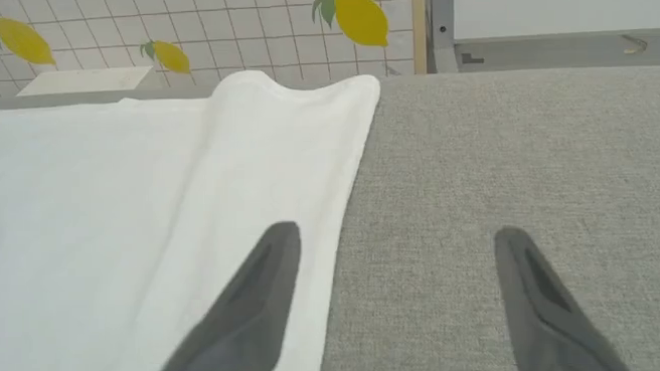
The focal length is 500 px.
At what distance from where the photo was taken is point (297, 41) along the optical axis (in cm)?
84.4

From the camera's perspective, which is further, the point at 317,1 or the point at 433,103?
the point at 317,1

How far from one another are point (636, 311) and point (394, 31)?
0.706m

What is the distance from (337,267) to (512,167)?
0.100 metres

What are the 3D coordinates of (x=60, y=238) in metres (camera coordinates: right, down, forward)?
(-0.120, 0.024, 0.234)

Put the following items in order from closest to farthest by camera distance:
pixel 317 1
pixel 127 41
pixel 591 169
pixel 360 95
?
pixel 591 169 → pixel 360 95 → pixel 317 1 → pixel 127 41

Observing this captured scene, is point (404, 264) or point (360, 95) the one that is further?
point (360, 95)

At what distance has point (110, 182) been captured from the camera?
264mm

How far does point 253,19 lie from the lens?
2.721ft

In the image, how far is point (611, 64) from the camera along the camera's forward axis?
1.003 m

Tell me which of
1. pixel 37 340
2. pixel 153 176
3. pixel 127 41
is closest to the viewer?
pixel 37 340

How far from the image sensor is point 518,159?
0.234 meters

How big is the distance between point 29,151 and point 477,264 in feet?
0.852

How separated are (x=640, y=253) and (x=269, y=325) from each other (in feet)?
0.523

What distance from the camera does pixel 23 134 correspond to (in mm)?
316

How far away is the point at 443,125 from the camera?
0.270 metres

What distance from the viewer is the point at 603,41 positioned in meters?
0.968

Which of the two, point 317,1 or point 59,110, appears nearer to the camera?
point 59,110

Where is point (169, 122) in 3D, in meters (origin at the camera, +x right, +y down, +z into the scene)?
(-0.094, -0.037, 0.305)

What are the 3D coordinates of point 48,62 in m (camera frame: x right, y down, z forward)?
(-0.506, -0.222, 0.947)

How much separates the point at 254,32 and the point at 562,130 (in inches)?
26.78

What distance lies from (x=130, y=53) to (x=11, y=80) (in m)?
0.263

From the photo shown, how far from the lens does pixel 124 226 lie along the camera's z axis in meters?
0.233
